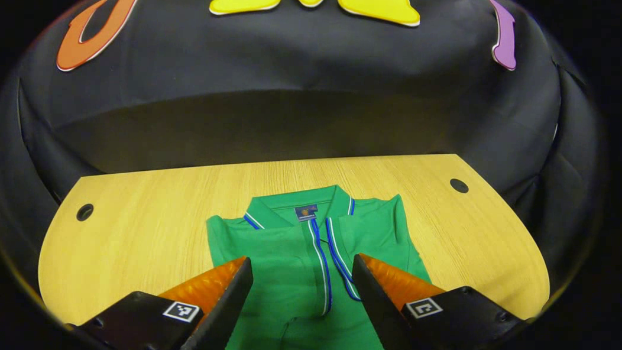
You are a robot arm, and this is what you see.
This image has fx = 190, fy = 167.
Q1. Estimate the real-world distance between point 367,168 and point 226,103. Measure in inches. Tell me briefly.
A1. approx 12.6 inches

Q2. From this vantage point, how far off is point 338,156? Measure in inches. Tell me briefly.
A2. Maybe 16.8 inches.

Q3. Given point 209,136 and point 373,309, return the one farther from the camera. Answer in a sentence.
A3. I'd go with point 209,136.

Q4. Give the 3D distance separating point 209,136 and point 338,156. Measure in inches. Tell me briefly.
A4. 11.1 inches

